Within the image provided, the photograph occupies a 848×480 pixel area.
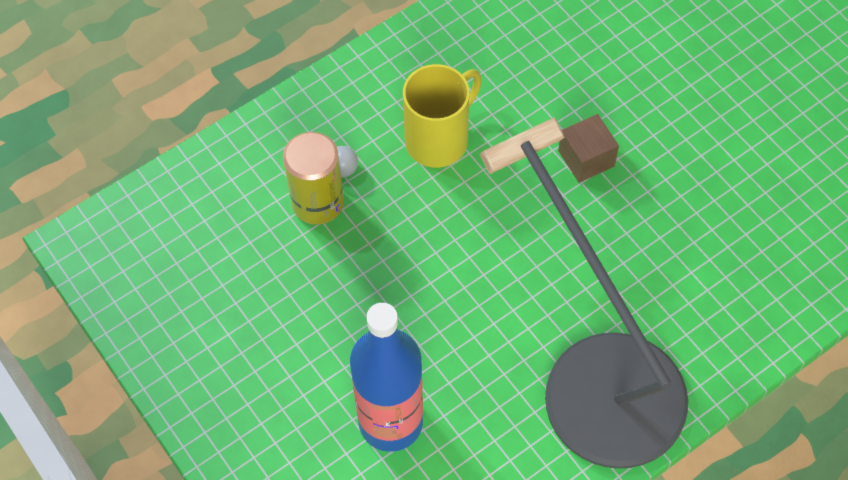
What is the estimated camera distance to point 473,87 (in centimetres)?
184.7

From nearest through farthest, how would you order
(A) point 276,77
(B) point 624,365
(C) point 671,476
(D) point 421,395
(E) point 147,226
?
1. (D) point 421,395
2. (B) point 624,365
3. (E) point 147,226
4. (C) point 671,476
5. (A) point 276,77

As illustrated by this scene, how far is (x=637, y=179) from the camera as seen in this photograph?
6.047 feet

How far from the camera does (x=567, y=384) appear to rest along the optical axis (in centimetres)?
169.9

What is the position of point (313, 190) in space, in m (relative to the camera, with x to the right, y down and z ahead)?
(-0.132, -0.059, 1.735)

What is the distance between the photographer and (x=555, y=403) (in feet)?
5.541

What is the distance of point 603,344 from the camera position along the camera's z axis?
5.649 feet

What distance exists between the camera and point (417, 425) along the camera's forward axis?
1.653m

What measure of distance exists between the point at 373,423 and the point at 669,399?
1.155 feet

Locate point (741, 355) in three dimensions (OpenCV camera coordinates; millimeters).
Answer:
(379, 138, 1733)

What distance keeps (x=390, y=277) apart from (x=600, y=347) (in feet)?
0.888

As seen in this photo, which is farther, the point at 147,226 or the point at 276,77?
the point at 276,77

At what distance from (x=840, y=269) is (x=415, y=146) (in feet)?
1.792

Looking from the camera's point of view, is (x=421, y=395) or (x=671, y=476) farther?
(x=671, y=476)

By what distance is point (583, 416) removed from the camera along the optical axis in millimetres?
1681

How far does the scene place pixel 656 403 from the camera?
168.8 centimetres

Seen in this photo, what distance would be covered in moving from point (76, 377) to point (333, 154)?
957 millimetres
